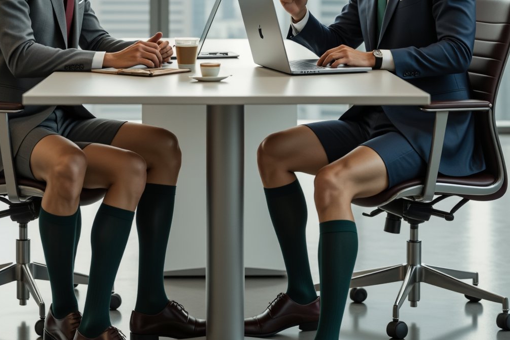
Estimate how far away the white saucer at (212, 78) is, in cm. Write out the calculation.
Edge pixels: (191, 78), (229, 77)
Real span ≈ 10.0 cm
Span in the image = √((229 - 191)² + (78 - 77)²) = 38 px
Focal length ≈ 860 px
Distance = focal length · real span / span in the image = 860 · 10.0 / 38 = 226.3 cm
